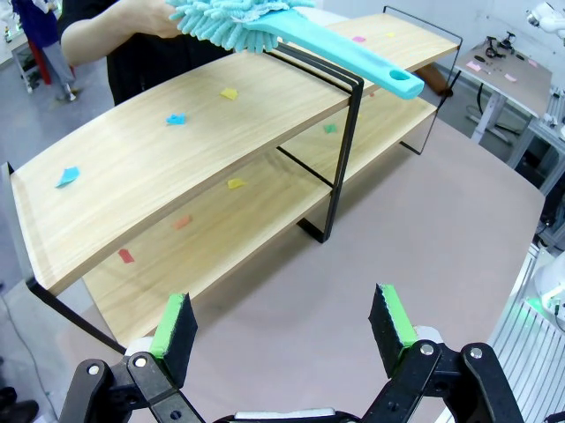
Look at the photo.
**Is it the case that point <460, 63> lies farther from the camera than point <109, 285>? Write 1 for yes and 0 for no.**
1

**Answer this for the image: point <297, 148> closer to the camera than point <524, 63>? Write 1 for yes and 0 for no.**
1

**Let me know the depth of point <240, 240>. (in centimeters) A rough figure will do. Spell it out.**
forty-five centimetres

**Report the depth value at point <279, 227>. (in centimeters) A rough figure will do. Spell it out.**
forty-seven centimetres

